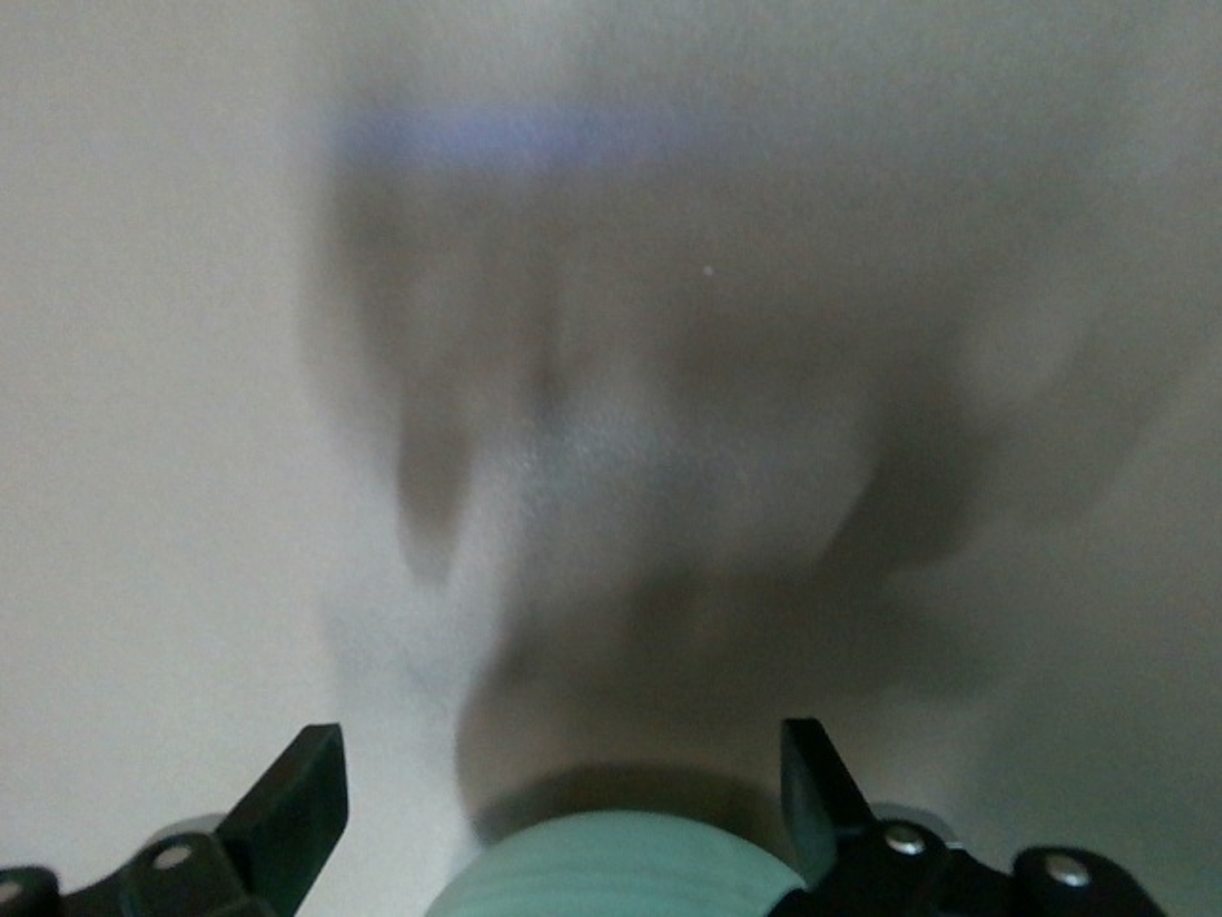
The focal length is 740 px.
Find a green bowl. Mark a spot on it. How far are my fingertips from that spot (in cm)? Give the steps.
Where the fingertips would meet: pixel (567, 730), depth ~ 16.4 cm
Green bowl: pixel (600, 864), depth ~ 16.7 cm
Ahead = object depth - fingertip depth = 16.7 - 16.4 = 0.3 cm
Right of the fingertips ~ 0.7 cm
Down from the fingertips ~ 3.2 cm
Total distance = sqrt(ahead**2 + right**2 + down**2) = sqrt(0.3**2 + 0.7**2 + 3.2**2) = 3.3 cm
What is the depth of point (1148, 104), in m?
0.107
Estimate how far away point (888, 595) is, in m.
0.157
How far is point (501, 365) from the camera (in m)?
0.141
